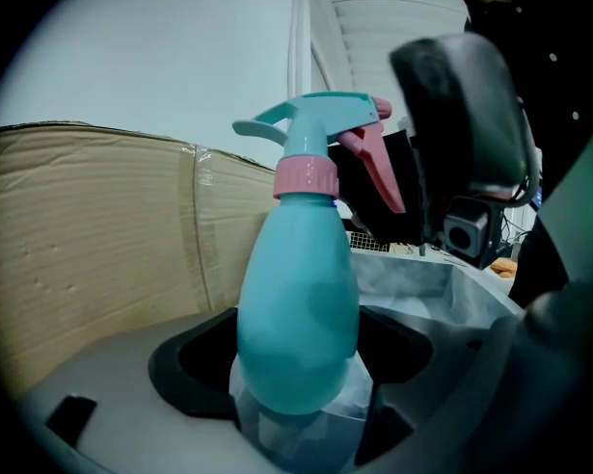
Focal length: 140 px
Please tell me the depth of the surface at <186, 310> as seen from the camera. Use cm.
13.5 cm
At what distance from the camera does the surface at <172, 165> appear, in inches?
4.3 in
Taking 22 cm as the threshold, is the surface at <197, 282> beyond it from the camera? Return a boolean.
false
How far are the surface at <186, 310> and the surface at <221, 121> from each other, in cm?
25.7 cm
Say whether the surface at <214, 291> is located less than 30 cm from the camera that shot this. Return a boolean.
true
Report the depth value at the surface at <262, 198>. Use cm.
24.9 cm
